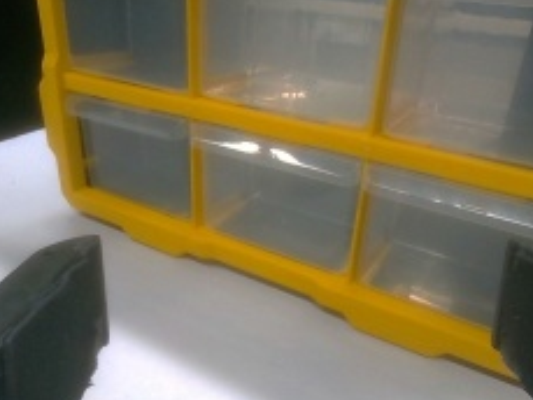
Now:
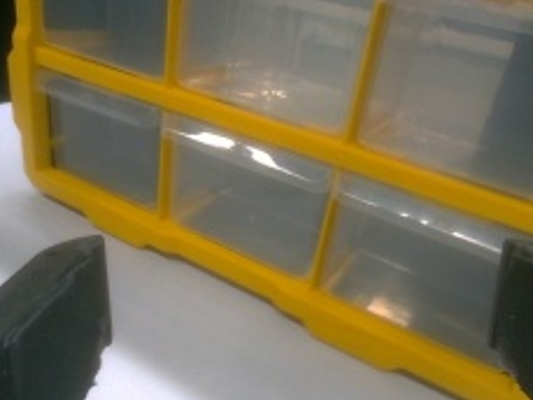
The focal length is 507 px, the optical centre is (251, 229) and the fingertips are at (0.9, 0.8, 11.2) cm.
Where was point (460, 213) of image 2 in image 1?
[492, 193]
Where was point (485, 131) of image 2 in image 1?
[511, 110]
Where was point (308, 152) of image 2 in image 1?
[334, 148]
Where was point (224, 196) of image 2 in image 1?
[256, 199]
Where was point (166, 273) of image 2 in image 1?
[204, 278]
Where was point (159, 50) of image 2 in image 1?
[181, 63]
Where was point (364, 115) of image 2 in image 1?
[387, 106]
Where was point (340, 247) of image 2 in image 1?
[375, 239]
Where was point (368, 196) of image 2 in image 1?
[399, 185]
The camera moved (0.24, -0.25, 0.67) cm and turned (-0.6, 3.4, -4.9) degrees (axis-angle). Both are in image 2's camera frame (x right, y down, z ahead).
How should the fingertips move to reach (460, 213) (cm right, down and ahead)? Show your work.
Same point in image 1: (492, 193)
Lens distortion: small
Corrected for the turn = (492, 193) rotated by (0.6, -3.4, 4.9) degrees = (459, 208)
Shift in y = 208 - 213 = -5 px, too small to triangulate
Depth by eye ≈ 24.4 cm
Right of the camera = (x - centre x) × depth / focal length = (460 - 251) × 24.4 / 507 = 10.1 cm
Down from the camera = (y - centre y) × depth / focal length = (213 - 229) × 24.4 / 507 = -0.8 cm
Offset = (right, down, depth) - fingertips = (10.1, -0.8, 24.4) - (0.9, 0.8, 11.2) = (9.2, -1.6, 13.2) cm
Is that point where the fingertips would close? no
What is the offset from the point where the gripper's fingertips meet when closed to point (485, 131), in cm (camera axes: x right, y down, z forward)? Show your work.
Same point in image 1: (511, 110)
Lens distortion: small
Corrected for the turn = (511, 110) rotated by (0.6, -3.4, 4.9) degrees = (484, 129)
Shift in y = 129 - 131 = -2 px, too small to triangulate
Depth by eye ≈ 22.9 cm
Right of the camera = (x - centre x) × depth / focal length = (485 - 251) × 22.9 / 507 = 10.6 cm
Down from the camera = (y - centre y) × depth / focal length = (131 - 229) × 22.9 / 507 = -4.4 cm
Offset = (right, down, depth) - fingertips = (10.6, -4.4, 22.9) - (0.9, 0.8, 11.2) = (9.7, -5.2, 11.7) cm
Is that point where the fingertips would close? no
